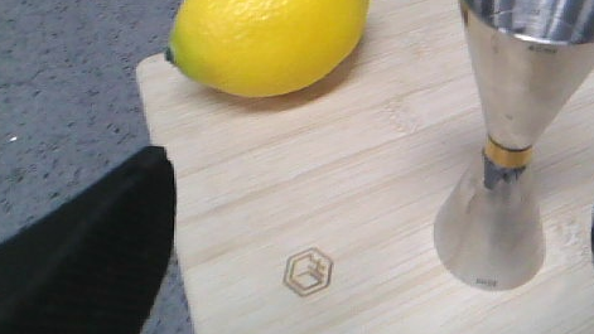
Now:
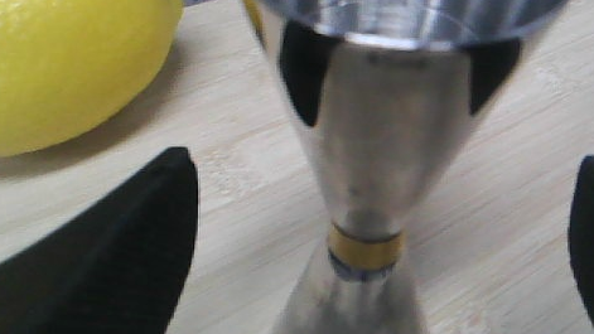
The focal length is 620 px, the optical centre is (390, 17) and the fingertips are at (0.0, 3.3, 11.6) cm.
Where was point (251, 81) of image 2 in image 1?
[411, 55]
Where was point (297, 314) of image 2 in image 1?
[458, 201]
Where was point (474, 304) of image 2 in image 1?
[572, 212]
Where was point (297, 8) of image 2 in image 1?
[481, 13]
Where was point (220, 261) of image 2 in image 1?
[401, 171]
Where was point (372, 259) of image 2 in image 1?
[512, 161]
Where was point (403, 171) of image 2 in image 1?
[535, 110]
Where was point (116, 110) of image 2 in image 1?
[330, 70]
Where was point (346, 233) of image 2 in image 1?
[498, 144]
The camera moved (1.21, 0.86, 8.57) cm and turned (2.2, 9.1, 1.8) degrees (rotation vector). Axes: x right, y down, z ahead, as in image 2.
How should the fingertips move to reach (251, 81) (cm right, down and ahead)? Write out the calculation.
Same point in image 1: (411, 55)
Lens distortion: small
Without the rotation = (411, 55) rotated by (-2.2, -9.1, -1.8) degrees = (314, 80)
Shift in x = 314 - 251 = 63 px
Pixels from centre = 314 - 390 = -76 px
Depth = (focal length · move right - pixels from centre · move ahead) / shift = (620 · 1.21 - (-76) · 8.57) / 63 = (750.2 - (-651.32)) / 63 = 1401.52 / 63 = 22.2 cm
Right of the camera = (x - centre x) · depth / focal length = (251 - 390) · 22.2 / 620 = -5.0 cm
Down from the camera = (y - centre y) · depth / focal length = (81 - 17) · 22.2 / 620 = 2.3 cm
From the fingertips = (right, down, depth) - fingertips = (-5.0, 2.3, 22.2) - (0.0, 3.3, 11.6) = (-5.0, -1.0, 10.6) cm
Is that point where the fingertips would close? no
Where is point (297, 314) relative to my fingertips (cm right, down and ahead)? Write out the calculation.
Same point in image 1: (458, 201)
Lens distortion: small
Without the rotation = (458, 201) rotated by (-2.2, -9.1, -1.8) degrees = (366, 225)
Shift in y = 225 - 314 = -89 px
Pixels from centre = 225 - 17 = 208 px
Depth = (focal length · move down - pixels from centre · move ahead) / shift = (620 · 0.86 - 208 · 8.57) / (-89) = (533.2 - 1782.56) / (-89) = -1249.36 / (-89) = 14.0 cm
Right of the camera = (x - centre x) · depth / focal length = (297 - 390) · 14.0 / 620 = -2.1 cm
Down from the camera = (y - centre y) · depth / focal length = (314 - 17) · 14.0 / 620 = 6.7 cm
From the fingertips = (right, down, depth) - fingertips = (-2.1, 6.7, 14.0) - (0.0, 3.3, 11.6) = (-2.1, 3.4, 2.4) cm
Is that point where the fingertips would close? no
